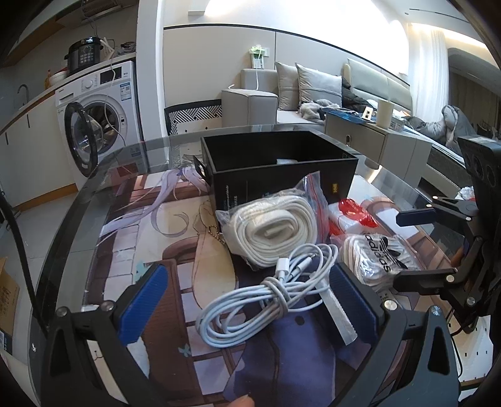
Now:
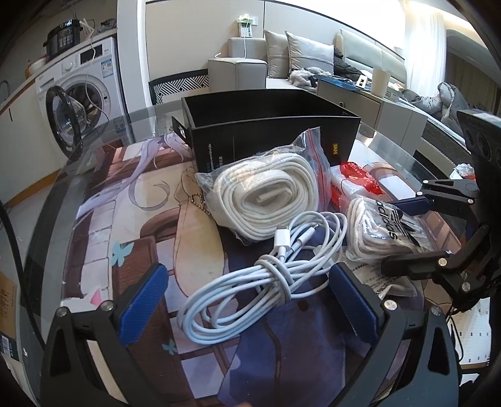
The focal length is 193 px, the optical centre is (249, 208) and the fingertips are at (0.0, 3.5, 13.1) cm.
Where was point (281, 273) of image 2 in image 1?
[280, 291]
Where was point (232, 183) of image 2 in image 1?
[245, 220]
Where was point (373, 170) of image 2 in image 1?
[371, 204]
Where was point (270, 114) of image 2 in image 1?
[278, 157]
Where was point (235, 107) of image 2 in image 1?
[248, 148]
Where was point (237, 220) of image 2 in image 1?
[248, 249]
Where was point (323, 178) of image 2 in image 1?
[322, 215]
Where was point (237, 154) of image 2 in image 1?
[249, 195]
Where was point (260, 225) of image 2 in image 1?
[266, 255]
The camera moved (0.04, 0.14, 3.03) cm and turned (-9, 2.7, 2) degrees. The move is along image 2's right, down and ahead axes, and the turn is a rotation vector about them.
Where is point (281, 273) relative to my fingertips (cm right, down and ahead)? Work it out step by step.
Match in image 1: (280, 291)
Lens distortion: too large to triangulate
Depth ≈ 9.8 cm
Right of the camera ≈ 1.7 cm
Down from the camera ≈ 3.5 cm
From the fingertips = (right, down, depth) − fingertips = (1.7, 3.5, 9.8) − (0.0, 3.5, 13.1) = (1.7, 0.0, -3.3) cm
Between the fingers? maybe
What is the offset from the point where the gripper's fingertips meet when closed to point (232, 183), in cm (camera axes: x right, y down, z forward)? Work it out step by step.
Match in image 1: (245, 220)
Lens distortion: small
Corrected for the turn = (245, 220) rotated by (9, -2.7, -2) degrees = (236, 190)
Parallax in y = 190 − 183 = 7 px, too small to triangulate
Depth ≈ 11.8 cm
Right of the camera = (x − centre x) × depth ÷ focal length = (232 − 249) × 11.8 ÷ 193 = -1.0 cm
Down from the camera = (y − centre y) × depth ÷ focal length = (183 − 208) × 11.8 ÷ 193 = -1.5 cm
From the fingertips = (right, down, depth) − fingertips = (-1.0, -1.5, 11.8) − (0.0, 3.5, 13.1) = (-1.0, -5.0, -1.3) cm
Between the fingers? no
